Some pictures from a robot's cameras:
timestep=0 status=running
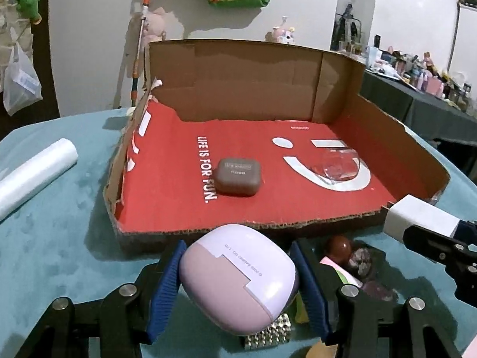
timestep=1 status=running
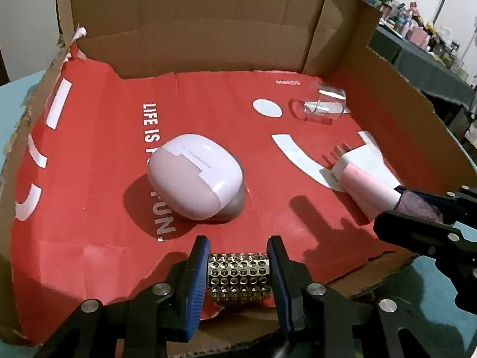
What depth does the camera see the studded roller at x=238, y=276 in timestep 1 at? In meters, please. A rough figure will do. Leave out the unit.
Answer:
0.10
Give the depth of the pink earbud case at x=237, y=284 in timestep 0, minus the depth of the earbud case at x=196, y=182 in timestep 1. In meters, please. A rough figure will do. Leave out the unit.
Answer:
-0.03
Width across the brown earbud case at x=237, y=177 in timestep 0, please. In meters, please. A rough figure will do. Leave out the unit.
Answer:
0.05
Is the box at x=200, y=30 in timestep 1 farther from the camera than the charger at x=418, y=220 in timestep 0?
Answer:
yes
